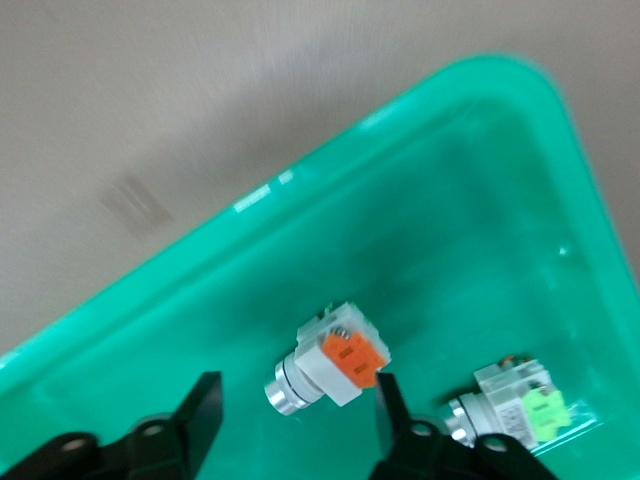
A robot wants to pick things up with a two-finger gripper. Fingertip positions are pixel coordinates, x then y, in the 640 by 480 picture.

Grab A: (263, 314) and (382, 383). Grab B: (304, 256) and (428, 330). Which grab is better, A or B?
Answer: A

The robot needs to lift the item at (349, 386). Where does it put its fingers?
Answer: [[280, 362], [398, 298]]

